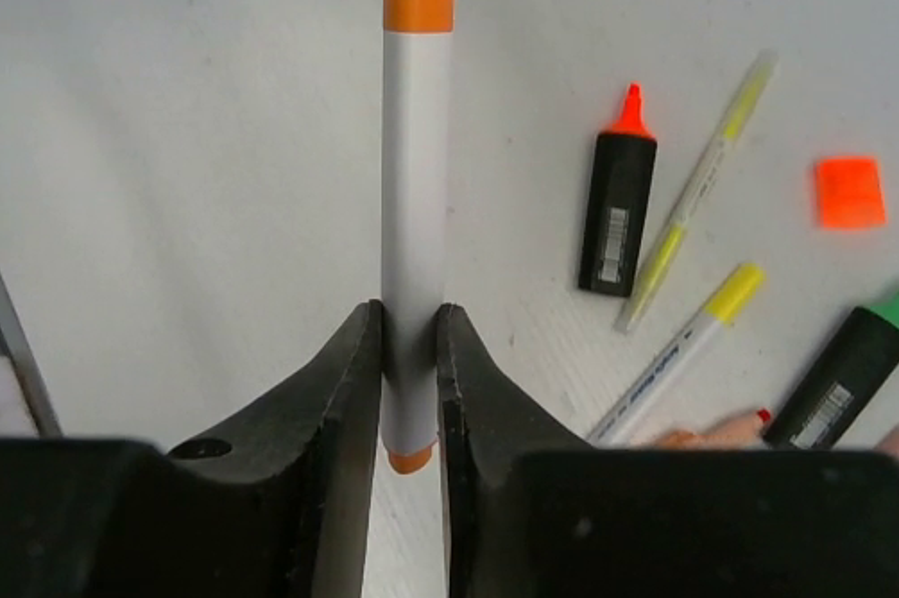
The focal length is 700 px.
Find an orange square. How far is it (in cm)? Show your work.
Position in the image: (847, 188)
Edge pixels: (847, 158), (852, 228)
Span in the image = sqrt((852 - 847)**2 + (228 - 158)**2) = 70 px
True span ~ 3.2 cm
Distance from the camera = focal length * true span / span in the image = 700 * 3.2 / 70 = 32.0 cm
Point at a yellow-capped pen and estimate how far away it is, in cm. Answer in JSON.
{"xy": [652, 271], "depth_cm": 31.6}
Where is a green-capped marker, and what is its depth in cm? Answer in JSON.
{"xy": [873, 341], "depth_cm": 29.7}
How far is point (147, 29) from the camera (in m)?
0.355
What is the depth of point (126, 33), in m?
0.355
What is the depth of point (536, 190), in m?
0.331
